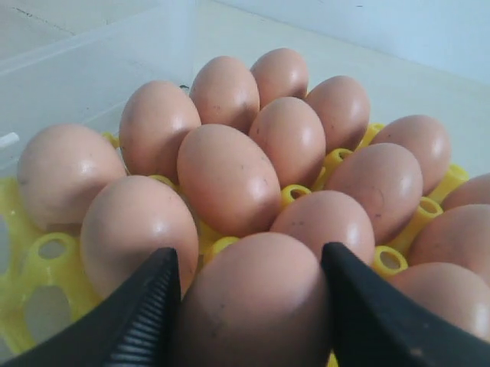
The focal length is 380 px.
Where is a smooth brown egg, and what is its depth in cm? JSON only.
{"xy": [286, 129], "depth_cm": 17.6}
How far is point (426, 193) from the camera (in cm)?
19.3
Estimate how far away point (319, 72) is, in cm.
38.7
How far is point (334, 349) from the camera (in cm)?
10.6
